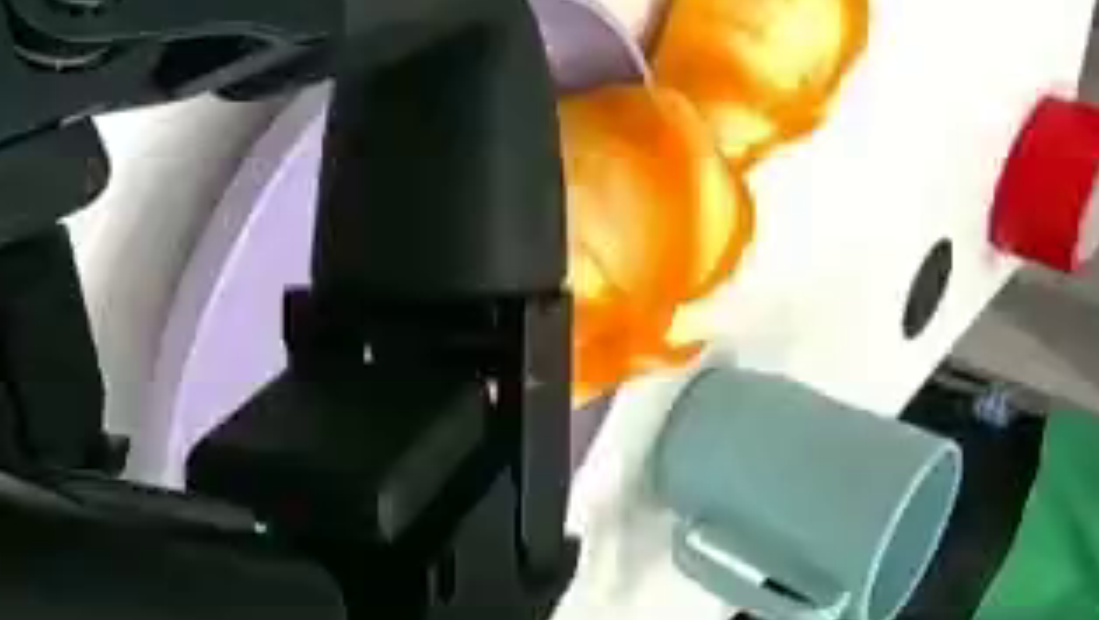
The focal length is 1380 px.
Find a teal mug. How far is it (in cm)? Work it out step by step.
Position in the image: (803, 499)
Edge pixels: (644, 452), (933, 560)
Size in the image = sqrt((933 - 644)^2 + (560 - 452)^2) = 309 px
True size: about 11.4 cm
Distance from the camera = focal length * true size / size in the image = 1380 * 11.4 / 309 = 50.9 cm
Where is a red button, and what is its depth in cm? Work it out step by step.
Position in the image: (1062, 180)
Edge pixels: (1032, 263), (1096, 104)
Size in the image = sqrt((1096 - 1032)^2 + (263 - 104)^2) = 171 px
True size: about 9.3 cm
Distance from the camera = focal length * true size / size in the image = 1380 * 9.3 / 171 = 75.1 cm
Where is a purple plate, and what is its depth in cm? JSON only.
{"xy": [197, 324], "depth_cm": 28.0}
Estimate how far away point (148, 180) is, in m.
0.29
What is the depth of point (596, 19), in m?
0.35
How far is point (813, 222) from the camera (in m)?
0.57
